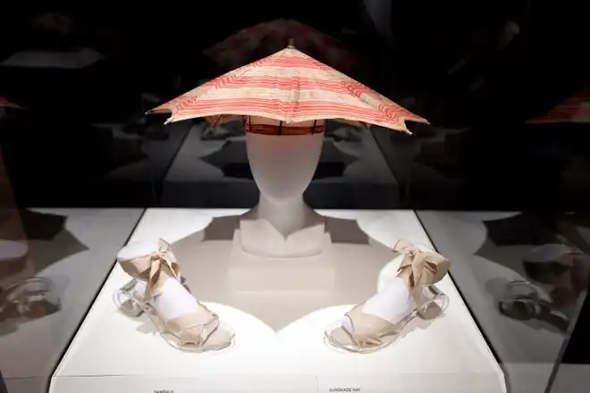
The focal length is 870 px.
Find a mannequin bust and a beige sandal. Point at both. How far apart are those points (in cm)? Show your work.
Mannequin bust: at (282, 196), depth ~ 176.8 cm
Beige sandal: at (418, 292), depth ~ 161.9 cm
Offset in the image plane ~ 31.1 cm
Depth offset = 176.8 - 161.9 = 14.9 cm
Total distance = sqrt(offset in the image plane**2 + depth offset**2) = sqrt(31.1**2 + 14.9**2) = 34.5 cm
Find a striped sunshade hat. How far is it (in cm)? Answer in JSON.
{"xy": [288, 98], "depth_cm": 155.3}
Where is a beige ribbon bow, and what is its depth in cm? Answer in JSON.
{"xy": [154, 269], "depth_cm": 159.2}
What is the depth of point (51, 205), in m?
1.60
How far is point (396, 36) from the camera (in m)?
1.92
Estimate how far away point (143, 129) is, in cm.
205.3
